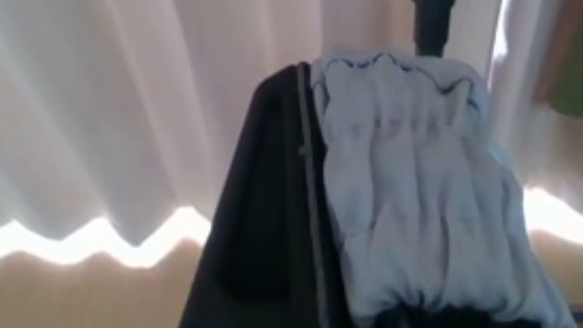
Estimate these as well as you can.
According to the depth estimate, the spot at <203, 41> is 34.1 inches from the camera.
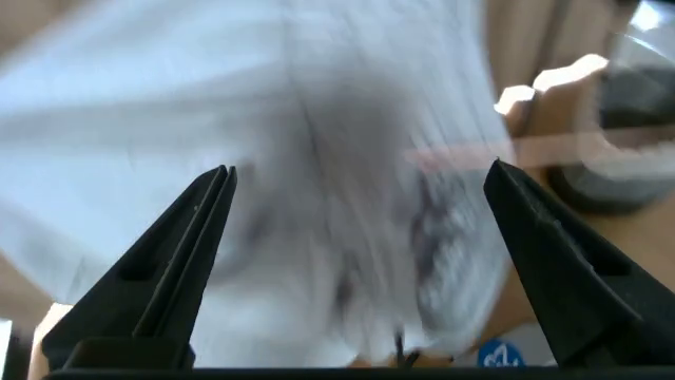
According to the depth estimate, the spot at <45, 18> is 25.6 inches from the camera.
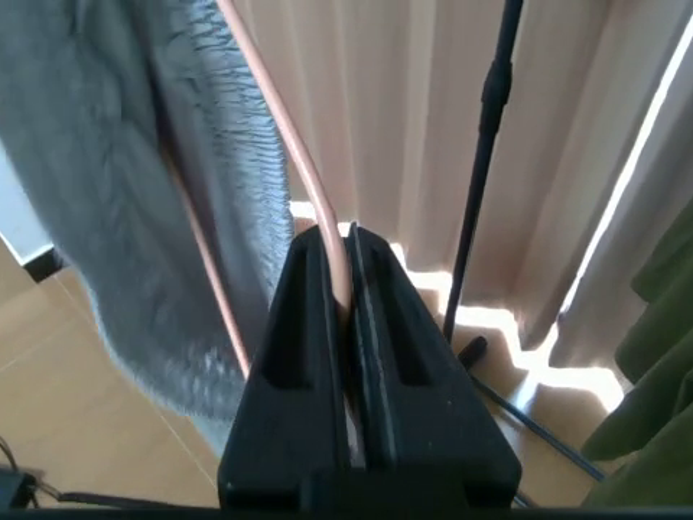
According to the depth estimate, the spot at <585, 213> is 33.5 inches from the camera.
